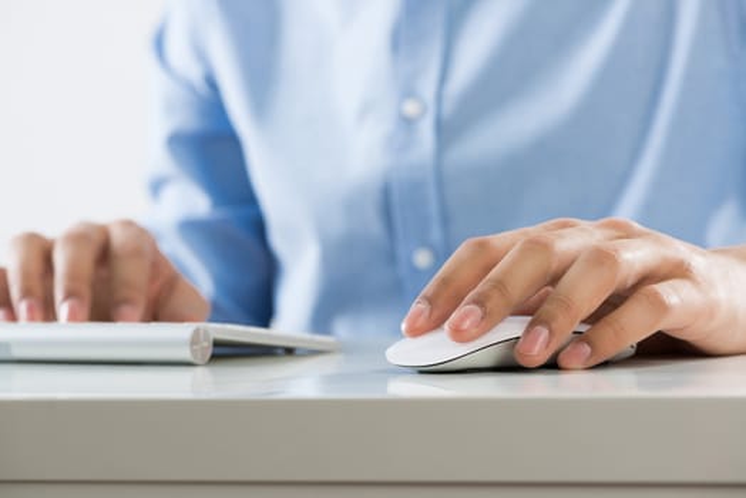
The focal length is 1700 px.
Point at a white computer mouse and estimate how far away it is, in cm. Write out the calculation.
Pixel: (474, 350)
Edges: (386, 356), (634, 345)
Span in pixels = √((634 - 386)² + (356 - 345)²) = 248 px
Physical span ≈ 10.3 cm
Distance = focal length · physical span / span in pixels = 1700 · 10.3 / 248 = 70.6 cm
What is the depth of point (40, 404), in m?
0.602
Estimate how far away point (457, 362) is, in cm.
69.8
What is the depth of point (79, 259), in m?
0.981
